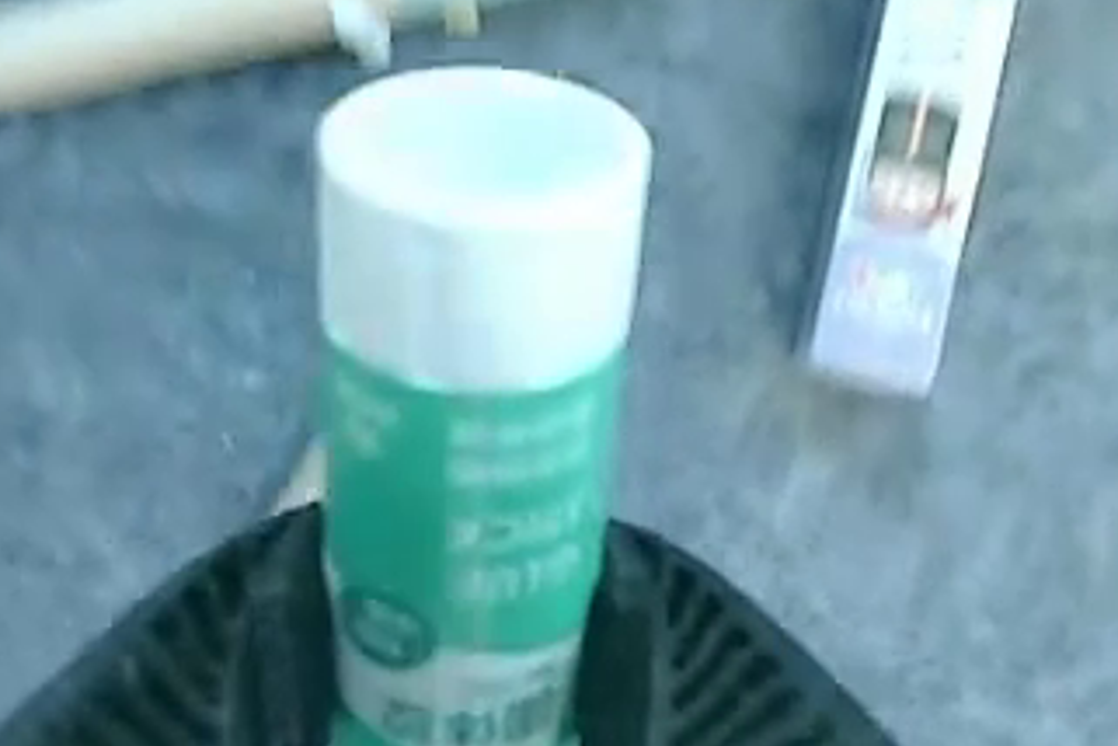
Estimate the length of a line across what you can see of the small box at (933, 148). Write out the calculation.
Actual size ≈ 1.7 cm
Edges: (855, 131), (984, 160)
Size in pixels = √((984 - 855)² + (160 - 131)²) = 132 px
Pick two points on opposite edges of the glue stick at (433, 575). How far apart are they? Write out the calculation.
Actual size ≈ 2.0 cm
Edges: (329, 575), (597, 575)
Size in pixels = 597 - 329 = 268 px
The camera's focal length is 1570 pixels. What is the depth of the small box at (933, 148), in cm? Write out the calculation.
Depth = focal length · actual size / size in pixels = 1570 · 1.7 / 132 = 20.2 cm
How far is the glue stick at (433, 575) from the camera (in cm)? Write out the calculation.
Depth = focal length · actual size / size in pixels = 1570 · 2.0 / 268 = 11.7 cm
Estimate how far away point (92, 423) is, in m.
0.213
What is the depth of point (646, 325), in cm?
21.4
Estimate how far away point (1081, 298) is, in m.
0.214
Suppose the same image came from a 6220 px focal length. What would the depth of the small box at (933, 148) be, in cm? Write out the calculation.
Depth = focal length · actual size / size in pixels = 6220 · 1.7 / 132 = 80.1 cm
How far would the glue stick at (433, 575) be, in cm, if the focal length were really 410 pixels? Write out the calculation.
Depth = focal length · actual size / size in pixels = 410 · 2.0 / 268 = 3.1 cm
